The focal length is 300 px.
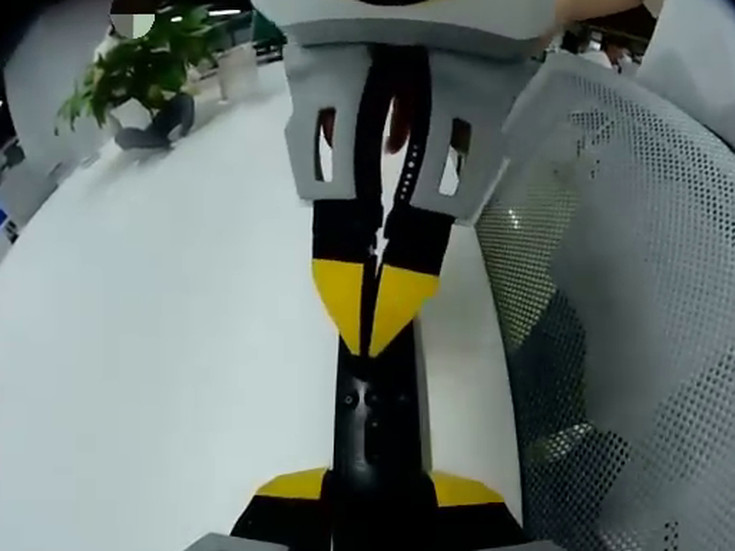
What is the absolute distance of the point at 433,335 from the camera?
178 millimetres

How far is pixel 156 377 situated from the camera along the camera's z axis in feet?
0.538

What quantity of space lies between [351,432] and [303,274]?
4.59 inches

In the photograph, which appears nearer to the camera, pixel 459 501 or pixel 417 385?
pixel 459 501

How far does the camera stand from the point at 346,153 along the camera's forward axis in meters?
0.109

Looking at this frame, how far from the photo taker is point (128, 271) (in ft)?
0.768

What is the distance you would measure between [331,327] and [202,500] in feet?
0.439

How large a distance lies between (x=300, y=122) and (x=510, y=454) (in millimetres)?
186

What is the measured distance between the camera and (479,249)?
0.223 meters

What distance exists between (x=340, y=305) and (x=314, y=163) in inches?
2.55

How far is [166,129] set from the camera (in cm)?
42.0

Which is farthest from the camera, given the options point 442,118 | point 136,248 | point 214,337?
point 136,248

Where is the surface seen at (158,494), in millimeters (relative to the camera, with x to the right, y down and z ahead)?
(-130, 124, 113)

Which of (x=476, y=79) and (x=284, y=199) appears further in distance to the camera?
(x=284, y=199)

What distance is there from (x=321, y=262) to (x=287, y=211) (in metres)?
0.152

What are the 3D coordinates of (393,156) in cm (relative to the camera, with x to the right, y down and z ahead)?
(2.7, -13.3, 31.8)

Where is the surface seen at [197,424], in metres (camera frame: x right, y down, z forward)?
(-0.104, 0.085, 0.145)

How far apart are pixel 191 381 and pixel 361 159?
164 mm

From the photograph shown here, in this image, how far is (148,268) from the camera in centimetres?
23.3

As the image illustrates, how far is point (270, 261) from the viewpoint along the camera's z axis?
224mm

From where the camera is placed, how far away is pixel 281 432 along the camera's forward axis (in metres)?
0.143

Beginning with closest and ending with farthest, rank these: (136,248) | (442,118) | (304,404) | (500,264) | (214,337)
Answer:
(442,118)
(304,404)
(214,337)
(500,264)
(136,248)

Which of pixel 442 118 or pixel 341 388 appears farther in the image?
pixel 341 388
